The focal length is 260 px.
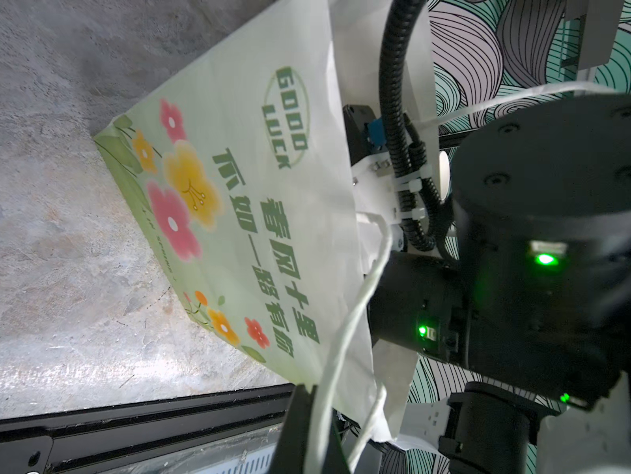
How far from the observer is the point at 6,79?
20.2cm

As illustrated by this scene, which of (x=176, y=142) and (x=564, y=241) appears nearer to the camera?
(x=564, y=241)

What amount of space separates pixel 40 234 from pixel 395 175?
11.51 inches

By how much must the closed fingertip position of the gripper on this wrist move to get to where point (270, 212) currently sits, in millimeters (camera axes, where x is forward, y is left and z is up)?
(18, 14, 63)

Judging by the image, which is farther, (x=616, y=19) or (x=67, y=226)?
(x=616, y=19)

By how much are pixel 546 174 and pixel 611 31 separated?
568 mm

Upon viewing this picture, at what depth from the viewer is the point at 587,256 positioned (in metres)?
0.073

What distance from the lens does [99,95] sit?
0.248 metres

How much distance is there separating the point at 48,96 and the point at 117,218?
0.108 metres

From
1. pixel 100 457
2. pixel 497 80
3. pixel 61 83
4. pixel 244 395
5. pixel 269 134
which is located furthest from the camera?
pixel 497 80

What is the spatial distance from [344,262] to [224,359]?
1.099 feet

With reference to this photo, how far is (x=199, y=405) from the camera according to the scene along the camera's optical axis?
0.338 metres

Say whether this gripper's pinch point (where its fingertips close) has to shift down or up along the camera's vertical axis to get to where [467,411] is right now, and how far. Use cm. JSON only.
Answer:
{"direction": "down", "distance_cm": 12.4}

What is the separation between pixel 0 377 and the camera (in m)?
0.202

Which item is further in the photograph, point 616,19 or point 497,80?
point 497,80

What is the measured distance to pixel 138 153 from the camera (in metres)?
0.182

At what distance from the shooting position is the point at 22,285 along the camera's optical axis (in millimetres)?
211

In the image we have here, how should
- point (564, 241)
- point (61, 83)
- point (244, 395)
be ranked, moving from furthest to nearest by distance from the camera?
point (244, 395) → point (61, 83) → point (564, 241)

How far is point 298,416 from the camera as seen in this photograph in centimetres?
7.5

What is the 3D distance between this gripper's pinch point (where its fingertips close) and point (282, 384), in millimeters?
408

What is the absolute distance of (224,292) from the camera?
0.574 ft

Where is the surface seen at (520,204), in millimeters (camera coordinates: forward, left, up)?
(76, -56, 8)

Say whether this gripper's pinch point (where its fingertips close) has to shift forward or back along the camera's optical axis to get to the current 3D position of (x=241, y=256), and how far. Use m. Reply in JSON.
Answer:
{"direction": "forward", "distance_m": 0.049}

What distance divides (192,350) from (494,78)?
35.03 inches

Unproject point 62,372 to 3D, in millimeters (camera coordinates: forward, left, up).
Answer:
(231, 234, -117)

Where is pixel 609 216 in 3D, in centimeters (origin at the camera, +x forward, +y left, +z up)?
(6.5, -6.8, 0.4)

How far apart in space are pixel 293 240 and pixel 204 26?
0.351 m
